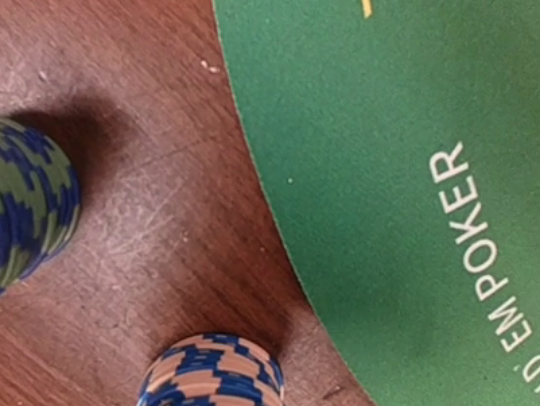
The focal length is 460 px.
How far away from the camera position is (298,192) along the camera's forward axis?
11.2 centimetres

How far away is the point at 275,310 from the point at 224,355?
20 mm

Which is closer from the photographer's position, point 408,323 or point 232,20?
point 232,20

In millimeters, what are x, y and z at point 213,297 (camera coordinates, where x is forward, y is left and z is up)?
(121, 15, -25)

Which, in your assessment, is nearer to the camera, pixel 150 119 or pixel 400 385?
pixel 150 119

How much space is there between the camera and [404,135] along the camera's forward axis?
0.110 m

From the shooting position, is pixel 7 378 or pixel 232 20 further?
pixel 7 378

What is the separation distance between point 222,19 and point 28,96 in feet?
0.176

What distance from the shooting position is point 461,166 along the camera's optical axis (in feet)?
0.371

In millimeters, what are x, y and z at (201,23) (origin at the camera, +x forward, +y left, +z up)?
(103, 16, 43)

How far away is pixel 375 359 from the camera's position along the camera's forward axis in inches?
4.97

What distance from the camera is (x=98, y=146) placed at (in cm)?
10.9

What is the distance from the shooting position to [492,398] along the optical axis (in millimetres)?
134

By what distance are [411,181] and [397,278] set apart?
2.7cm

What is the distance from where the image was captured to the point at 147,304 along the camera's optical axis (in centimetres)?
12.0

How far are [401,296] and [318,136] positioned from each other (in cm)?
5.0

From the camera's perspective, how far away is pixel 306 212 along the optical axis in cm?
11.4

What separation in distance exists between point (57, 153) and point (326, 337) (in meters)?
0.088

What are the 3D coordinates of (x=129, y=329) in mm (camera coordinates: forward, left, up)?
(122, 39, -36)

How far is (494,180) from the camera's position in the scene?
0.114 metres

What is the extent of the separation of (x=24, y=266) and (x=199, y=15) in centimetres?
7.0
